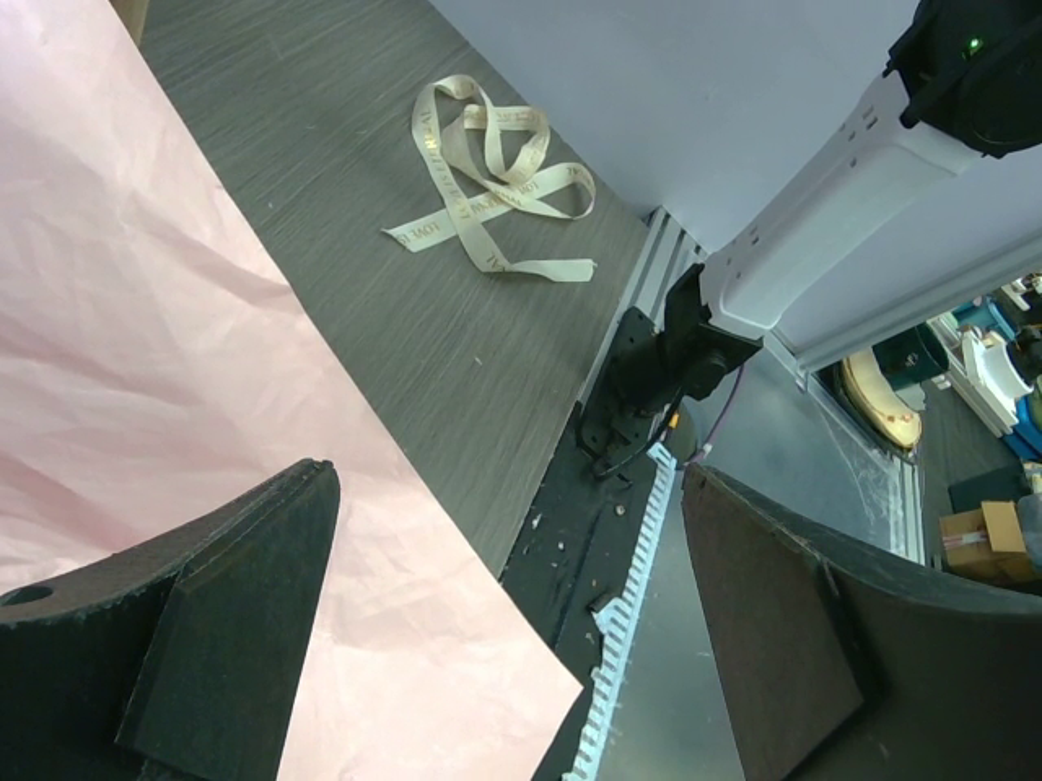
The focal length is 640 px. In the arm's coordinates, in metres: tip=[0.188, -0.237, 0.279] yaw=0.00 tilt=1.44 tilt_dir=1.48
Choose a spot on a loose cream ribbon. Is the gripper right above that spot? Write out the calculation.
Loose cream ribbon: at (427, 233)
Spot straight below the gripper: (231, 635)
Offset right in the picture ≈ 0.088 m
Offset up in the picture ≈ 0.336 m
Picture right, in the arm's axes = (cos(yaw), sin(yaw)) = (cos(0.00), sin(0.00)) = (1.000, 0.000)
Picture up, in the arm's axes = (-sin(yaw), cos(yaw)) = (0.000, 1.000)
Move = offset right × picture right + offset up × picture up = 0.088 × (1.000, 0.000) + 0.336 × (0.000, 1.000) = (0.088, 0.336) m
New position = tip + move = (0.188, -0.237) + (0.088, 0.336) = (0.276, 0.099) m
Distance to move = √(0.088² + 0.336²) = 0.347 m
Lined up (within 0.02 m)? 0.347 ≥ 0.02, so no
